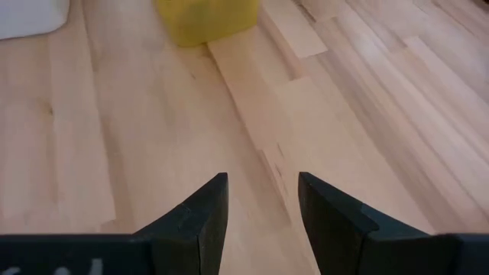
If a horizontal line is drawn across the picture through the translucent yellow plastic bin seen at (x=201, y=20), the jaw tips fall below it.
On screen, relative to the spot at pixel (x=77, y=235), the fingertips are higher.
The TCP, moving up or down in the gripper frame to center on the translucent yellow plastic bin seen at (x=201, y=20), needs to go 84 millimeters up.
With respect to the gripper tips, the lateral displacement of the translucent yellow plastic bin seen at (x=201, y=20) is 59 millimeters to the left.
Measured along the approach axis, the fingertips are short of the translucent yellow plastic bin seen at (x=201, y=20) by 216 millimeters.
